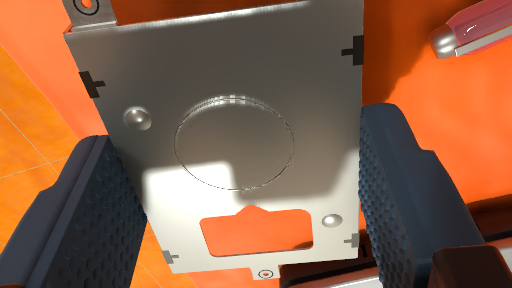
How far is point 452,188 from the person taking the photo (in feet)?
0.29

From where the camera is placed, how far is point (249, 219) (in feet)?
0.64

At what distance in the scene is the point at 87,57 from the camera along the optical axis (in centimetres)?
10.5

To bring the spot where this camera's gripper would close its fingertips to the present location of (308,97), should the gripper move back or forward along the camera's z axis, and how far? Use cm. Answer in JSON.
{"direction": "back", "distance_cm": 1.9}

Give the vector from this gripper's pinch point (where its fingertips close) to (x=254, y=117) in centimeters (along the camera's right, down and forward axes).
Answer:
(0.4, -1.5, -1.5)

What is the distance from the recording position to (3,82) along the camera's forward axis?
1.01m

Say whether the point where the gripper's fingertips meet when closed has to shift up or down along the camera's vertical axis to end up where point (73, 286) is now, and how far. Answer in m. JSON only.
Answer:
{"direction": "down", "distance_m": 0.025}

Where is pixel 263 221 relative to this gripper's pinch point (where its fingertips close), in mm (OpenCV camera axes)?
(8, 29, 65)

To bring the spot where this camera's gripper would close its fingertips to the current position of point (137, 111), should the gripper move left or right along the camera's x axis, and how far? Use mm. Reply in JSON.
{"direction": "left", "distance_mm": 29}

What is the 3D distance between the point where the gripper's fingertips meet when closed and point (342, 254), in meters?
0.06

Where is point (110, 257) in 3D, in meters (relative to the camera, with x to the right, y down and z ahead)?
(-0.039, 0.031, 0.113)

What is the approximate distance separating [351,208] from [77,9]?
10.1 centimetres

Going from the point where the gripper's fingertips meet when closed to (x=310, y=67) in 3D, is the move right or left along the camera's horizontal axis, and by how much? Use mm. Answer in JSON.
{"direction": "right", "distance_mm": 18}

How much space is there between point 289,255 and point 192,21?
96 millimetres

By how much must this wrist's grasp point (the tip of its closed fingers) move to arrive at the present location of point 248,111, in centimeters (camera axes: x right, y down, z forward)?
(0.2, -1.6, -1.6)

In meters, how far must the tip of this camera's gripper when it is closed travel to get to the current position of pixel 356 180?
0.04

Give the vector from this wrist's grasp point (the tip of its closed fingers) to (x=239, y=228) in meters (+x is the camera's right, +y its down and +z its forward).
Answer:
(-0.004, 0.033, 0.068)

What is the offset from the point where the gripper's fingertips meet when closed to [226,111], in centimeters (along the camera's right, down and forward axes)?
(-0.4, -1.6, -1.6)

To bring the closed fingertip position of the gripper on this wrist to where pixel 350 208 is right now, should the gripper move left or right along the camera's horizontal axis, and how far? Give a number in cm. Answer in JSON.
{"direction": "right", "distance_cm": 3.6}

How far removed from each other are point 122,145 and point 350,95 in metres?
0.07
